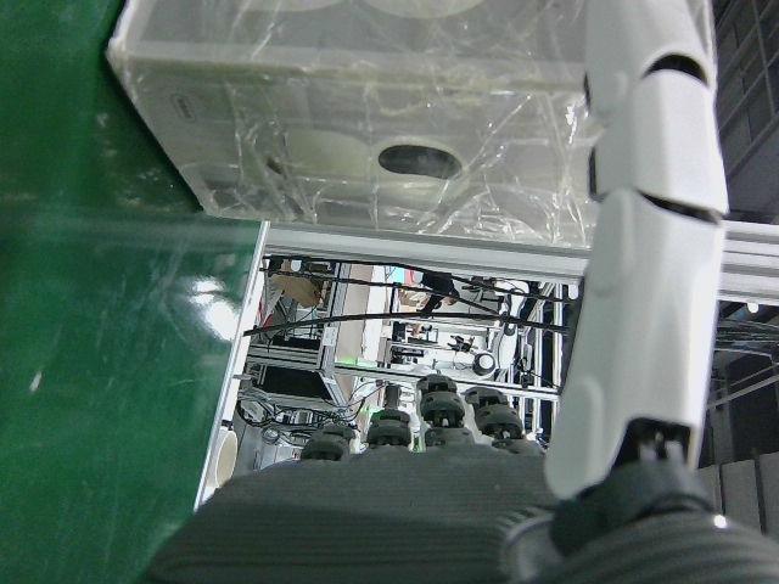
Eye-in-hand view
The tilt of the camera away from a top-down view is 86°.
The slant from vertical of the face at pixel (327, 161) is 0°.
